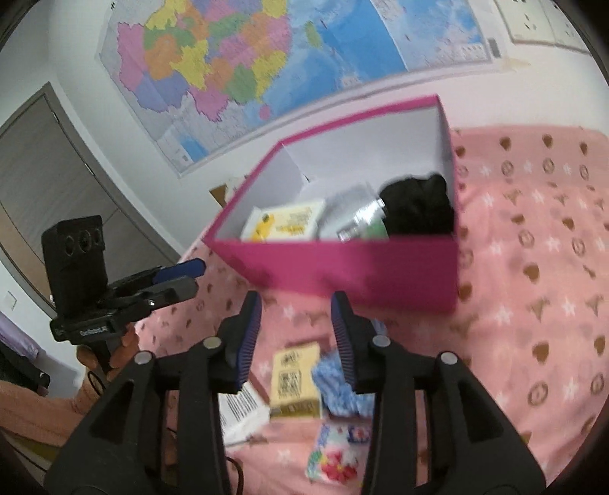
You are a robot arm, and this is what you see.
The surface at (191,76) and the surface at (346,432) are 63.3 cm apart.
Along the camera's viewing axis, the surface at (386,127) is 29.6 cm out.
Between the surface at (346,432) and the surface at (191,76), the lens is nearest to the surface at (346,432).
The depth gap between the surface at (184,264) and the farther surface at (318,179) is 23.6 cm.
The distance from the camera to the surface at (289,76) is 32.5 cm.
By my estimate, the surface at (122,138) is 76.7 cm from the camera.
